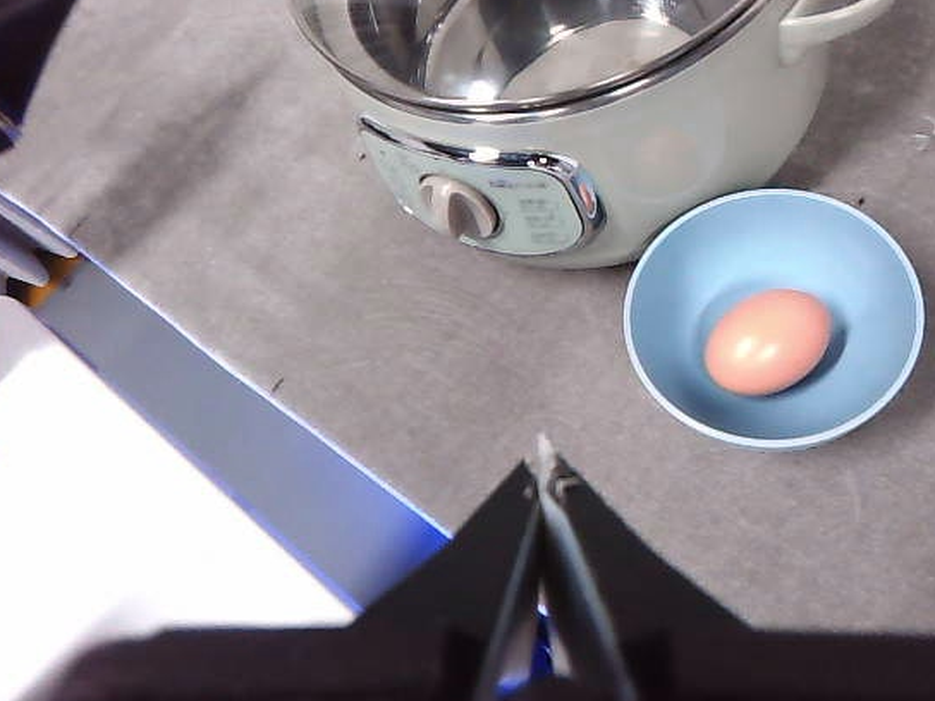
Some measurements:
**Question:** Of the lid and the egg, which one is farther from the camera?
**Answer:** The lid.

**Question:** How much is the width of the egg? Use cm.
**Answer:** 5.8 centimetres.

